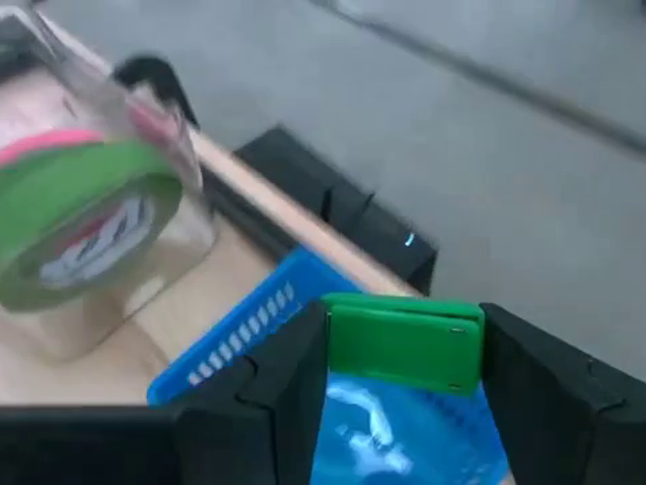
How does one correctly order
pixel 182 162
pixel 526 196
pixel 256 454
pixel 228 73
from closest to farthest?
1. pixel 256 454
2. pixel 182 162
3. pixel 526 196
4. pixel 228 73

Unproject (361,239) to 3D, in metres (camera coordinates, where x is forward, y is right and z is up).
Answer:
(0.725, 0.066, 0.005)

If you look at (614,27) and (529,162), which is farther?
(614,27)

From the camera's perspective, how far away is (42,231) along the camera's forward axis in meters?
0.224

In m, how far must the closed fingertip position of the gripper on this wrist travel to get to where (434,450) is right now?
0.167

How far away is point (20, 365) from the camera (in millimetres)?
301

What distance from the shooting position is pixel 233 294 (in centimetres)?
31.3

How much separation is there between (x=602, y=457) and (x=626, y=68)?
7.082 ft

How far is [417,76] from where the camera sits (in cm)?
178.3

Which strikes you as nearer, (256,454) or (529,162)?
(256,454)

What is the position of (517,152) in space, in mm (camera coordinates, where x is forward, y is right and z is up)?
(1481, 688, 316)

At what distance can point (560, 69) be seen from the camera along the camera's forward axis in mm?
1717

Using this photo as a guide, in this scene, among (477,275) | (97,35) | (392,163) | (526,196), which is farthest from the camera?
(97,35)

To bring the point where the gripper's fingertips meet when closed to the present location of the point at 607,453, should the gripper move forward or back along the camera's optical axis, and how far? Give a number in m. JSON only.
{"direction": "back", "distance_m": 0.054}

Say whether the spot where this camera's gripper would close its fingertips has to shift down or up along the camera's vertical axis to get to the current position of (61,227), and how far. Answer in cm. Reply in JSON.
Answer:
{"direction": "up", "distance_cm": 2.7}

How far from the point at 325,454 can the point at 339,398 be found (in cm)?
3.2

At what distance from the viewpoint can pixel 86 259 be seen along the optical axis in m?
0.264

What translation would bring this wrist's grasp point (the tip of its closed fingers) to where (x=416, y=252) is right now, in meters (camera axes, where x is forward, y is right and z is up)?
(0.626, 0.140, 0.002)

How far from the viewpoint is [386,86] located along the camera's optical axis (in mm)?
1763

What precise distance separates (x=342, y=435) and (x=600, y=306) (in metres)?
1.155

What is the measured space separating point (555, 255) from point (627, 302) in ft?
0.742

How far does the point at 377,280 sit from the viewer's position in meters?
0.298

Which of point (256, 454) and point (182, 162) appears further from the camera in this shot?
point (182, 162)

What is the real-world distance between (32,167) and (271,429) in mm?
240

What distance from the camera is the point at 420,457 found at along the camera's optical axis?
0.777 ft

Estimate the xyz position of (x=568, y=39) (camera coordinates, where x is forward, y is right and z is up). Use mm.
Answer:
(1824, 1084, 895)

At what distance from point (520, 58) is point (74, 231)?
198.4 cm
